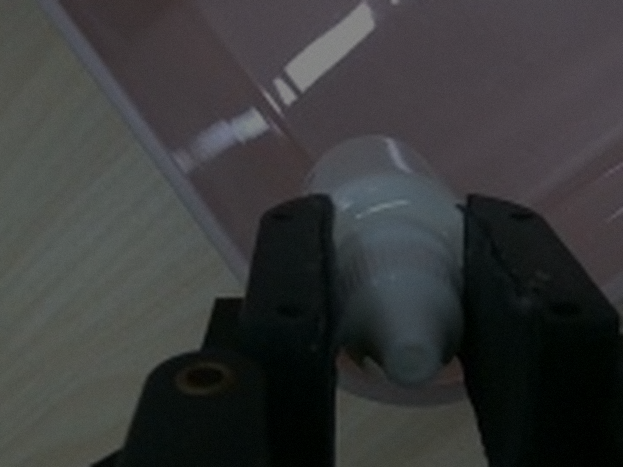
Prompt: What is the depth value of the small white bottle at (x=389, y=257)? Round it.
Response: Approximately 9 cm.

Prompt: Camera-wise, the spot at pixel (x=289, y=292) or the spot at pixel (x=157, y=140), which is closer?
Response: The spot at pixel (x=289, y=292) is closer to the camera.

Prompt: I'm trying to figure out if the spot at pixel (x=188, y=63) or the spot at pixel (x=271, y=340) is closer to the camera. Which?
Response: The spot at pixel (x=271, y=340) is closer.

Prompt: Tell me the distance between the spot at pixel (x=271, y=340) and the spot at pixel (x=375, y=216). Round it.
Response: Just about 3 cm.

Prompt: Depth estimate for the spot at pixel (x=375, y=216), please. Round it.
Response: About 10 cm.

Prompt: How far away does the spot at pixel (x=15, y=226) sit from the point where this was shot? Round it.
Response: It's about 26 cm away.

